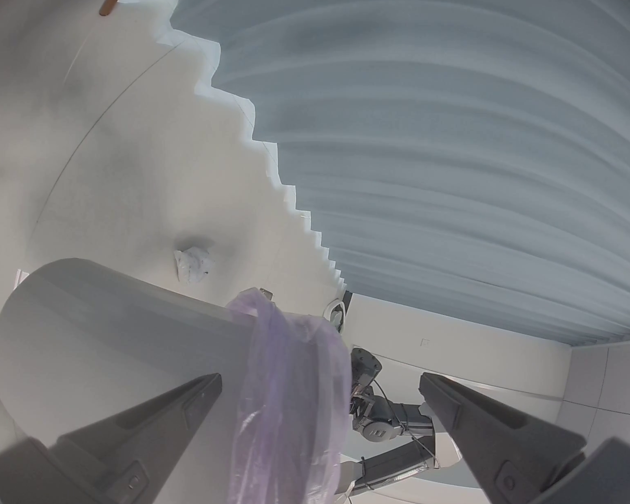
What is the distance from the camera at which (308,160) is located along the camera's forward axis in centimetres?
73.2

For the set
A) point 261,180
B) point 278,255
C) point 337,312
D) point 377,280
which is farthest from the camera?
point 337,312

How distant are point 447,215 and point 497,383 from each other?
88.10 inches

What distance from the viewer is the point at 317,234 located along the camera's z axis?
1.326 m

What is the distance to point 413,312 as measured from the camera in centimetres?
206.8

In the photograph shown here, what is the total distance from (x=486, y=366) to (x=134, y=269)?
2.767 meters

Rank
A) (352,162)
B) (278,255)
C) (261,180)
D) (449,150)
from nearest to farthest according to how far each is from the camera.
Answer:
(449,150) → (352,162) → (261,180) → (278,255)

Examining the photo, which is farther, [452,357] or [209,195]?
[452,357]

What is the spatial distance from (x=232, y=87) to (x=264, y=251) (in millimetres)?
600

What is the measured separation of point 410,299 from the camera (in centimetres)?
180.6

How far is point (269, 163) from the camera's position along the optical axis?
779 mm

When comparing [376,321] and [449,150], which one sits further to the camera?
[376,321]

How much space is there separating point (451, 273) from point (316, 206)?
2.672 feet

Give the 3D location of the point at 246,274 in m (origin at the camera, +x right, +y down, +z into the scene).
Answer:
(-0.266, 0.086, 0.799)

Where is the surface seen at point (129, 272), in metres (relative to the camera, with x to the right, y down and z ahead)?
(-0.431, 0.036, 0.392)

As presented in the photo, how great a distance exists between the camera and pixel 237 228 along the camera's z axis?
2.322ft

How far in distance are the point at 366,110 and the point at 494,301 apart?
1.416 meters

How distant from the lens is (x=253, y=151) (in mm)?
693

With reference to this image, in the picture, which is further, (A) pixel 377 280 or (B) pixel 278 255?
(A) pixel 377 280

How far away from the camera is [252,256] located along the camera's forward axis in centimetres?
80.8

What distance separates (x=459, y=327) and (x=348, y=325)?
1.218 meters

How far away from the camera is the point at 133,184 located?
14.61 inches

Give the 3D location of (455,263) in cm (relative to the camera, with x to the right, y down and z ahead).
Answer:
(70.3, 4.5, 94.0)
